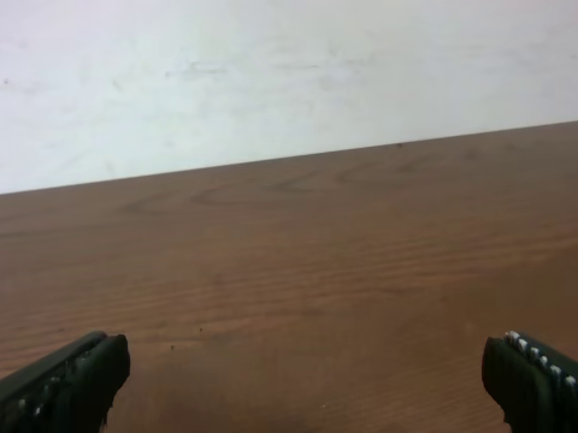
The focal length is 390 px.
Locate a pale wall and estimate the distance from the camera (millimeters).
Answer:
(282, 84), 583 millimeters

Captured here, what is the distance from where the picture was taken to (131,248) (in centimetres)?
42.9

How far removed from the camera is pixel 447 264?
1.288 ft

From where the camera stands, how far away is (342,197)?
51.7 centimetres

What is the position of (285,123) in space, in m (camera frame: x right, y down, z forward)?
(-0.004, -0.145, 0.612)

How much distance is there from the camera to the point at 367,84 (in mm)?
618

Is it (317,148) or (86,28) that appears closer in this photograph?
(86,28)

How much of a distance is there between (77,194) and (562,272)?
59.2 cm

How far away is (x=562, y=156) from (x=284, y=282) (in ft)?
1.813

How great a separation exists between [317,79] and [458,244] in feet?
1.070

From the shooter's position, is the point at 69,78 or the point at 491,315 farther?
the point at 69,78

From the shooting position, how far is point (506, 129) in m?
0.741

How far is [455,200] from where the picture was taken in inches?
20.02

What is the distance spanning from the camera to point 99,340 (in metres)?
0.092

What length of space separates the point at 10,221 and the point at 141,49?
0.268 meters

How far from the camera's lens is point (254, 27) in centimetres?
53.7

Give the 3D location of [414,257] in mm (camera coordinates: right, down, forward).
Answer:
(131, 43, 402)

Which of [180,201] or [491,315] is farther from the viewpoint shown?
[180,201]
